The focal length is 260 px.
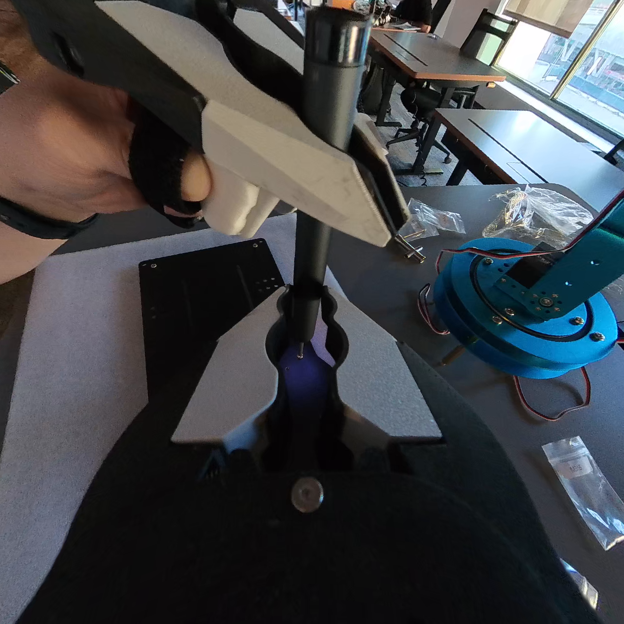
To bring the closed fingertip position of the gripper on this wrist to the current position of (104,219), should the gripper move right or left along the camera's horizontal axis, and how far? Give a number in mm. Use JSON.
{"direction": "left", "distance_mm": 244}

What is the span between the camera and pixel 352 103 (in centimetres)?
7.7

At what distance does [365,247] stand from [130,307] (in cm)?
25.9

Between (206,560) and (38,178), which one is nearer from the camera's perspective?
(206,560)

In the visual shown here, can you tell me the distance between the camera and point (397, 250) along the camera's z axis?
1.070ft

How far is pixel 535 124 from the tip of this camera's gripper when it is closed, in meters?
2.44

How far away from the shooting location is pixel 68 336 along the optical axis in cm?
22.2

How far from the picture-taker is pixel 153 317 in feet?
0.76

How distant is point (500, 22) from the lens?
2.05 m

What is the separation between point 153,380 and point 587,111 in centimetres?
449.5

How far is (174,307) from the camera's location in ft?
0.79

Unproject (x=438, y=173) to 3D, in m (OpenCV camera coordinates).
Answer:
(1.225, -1.341, 2.533)

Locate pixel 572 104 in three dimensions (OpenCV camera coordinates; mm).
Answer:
(2847, -2271, 2861)

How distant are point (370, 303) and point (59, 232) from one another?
25.2 cm

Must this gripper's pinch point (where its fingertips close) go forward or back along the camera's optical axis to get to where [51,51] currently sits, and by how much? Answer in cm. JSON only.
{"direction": "back", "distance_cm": 8.2}

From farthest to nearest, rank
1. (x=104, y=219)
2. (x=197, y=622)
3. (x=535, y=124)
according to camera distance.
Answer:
(x=535, y=124) → (x=104, y=219) → (x=197, y=622)

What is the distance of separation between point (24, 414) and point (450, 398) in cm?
27.5

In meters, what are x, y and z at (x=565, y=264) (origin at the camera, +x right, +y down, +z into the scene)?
(0.151, -0.028, 0.155)

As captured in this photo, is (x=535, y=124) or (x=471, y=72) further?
(x=471, y=72)

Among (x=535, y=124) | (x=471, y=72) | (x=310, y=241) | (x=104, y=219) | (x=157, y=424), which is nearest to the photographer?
(x=157, y=424)

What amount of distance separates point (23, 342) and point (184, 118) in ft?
0.86

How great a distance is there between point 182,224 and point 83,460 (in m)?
0.17

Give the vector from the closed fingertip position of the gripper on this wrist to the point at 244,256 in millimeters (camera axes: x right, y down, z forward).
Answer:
(-71, -47, 129)

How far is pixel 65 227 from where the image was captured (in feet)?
0.55

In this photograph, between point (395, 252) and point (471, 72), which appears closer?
point (395, 252)

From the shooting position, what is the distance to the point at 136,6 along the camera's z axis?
7.5 centimetres

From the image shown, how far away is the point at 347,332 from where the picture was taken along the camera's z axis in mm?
99
